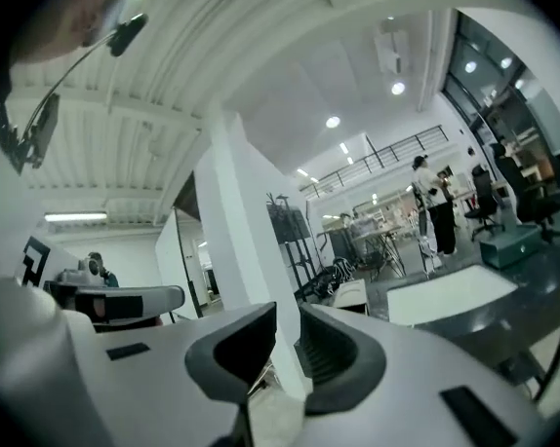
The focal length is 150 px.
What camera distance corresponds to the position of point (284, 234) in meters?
2.194

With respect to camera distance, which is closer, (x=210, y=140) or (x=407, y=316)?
(x=407, y=316)

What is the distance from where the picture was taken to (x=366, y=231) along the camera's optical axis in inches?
99.89

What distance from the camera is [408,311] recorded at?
1.076 ft

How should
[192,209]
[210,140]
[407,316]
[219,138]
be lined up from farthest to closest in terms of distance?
[192,209]
[210,140]
[219,138]
[407,316]

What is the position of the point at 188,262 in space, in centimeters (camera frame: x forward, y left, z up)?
(354.1, 243.9, -101.0)

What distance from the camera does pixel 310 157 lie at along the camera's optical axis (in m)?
6.605

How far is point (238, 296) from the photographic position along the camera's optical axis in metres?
1.397

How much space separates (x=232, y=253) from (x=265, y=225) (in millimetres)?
605

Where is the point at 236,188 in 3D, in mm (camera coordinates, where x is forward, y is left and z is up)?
(959, 289, 234)

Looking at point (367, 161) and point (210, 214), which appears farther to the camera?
point (367, 161)

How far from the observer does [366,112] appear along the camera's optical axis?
4496 mm

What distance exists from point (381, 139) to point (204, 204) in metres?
6.643

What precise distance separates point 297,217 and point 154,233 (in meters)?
3.339

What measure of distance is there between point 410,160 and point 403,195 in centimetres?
137.7

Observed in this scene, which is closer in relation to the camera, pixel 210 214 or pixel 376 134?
pixel 210 214

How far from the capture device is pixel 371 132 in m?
4.972

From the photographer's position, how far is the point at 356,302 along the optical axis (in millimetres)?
404

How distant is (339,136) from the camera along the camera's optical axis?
5.645 meters

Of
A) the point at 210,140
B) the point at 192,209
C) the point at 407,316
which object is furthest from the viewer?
the point at 192,209

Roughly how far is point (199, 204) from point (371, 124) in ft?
22.646

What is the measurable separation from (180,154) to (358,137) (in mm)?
6770

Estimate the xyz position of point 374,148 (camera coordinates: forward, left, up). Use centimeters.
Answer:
(498.5, -374.7, 309.9)
